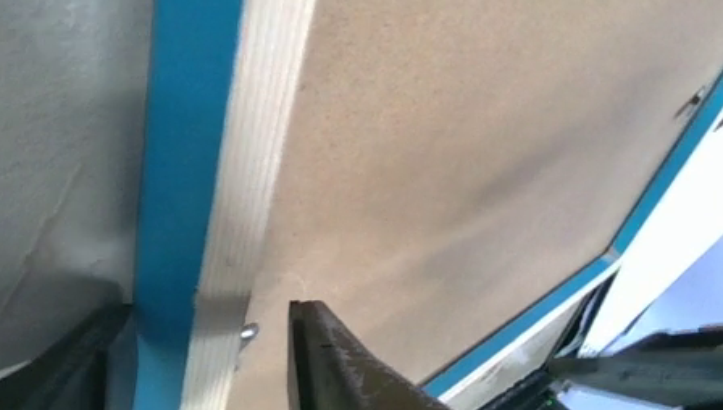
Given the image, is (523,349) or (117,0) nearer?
(117,0)

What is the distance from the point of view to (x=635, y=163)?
0.381 meters

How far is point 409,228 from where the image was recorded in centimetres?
21.9

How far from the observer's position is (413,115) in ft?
0.587

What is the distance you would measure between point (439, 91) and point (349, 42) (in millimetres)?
46

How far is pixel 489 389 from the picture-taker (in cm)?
49.4

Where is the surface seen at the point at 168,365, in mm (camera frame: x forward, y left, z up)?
(142, 41, -34)

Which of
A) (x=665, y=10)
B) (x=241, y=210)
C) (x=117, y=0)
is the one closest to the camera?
(x=117, y=0)

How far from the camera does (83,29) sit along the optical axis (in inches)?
3.81

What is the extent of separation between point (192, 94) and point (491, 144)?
0.443ft

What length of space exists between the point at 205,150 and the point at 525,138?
15.5 centimetres

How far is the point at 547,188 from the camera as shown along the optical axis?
29.7 cm

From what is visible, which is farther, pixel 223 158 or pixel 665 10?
pixel 665 10

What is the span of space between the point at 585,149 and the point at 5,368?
24.2 centimetres

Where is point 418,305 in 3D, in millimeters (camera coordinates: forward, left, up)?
(269, -20, -38)

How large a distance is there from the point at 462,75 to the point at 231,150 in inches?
3.52

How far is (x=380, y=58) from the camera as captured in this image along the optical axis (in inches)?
6.02

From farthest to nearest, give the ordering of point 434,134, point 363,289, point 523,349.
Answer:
1. point 523,349
2. point 363,289
3. point 434,134

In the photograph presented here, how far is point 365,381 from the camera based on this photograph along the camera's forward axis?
3.82 inches

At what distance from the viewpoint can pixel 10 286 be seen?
0.380 feet

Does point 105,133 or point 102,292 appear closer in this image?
point 105,133

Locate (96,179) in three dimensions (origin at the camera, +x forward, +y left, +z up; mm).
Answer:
(116, 47, 4)

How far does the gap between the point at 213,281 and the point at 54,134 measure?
0.042 meters
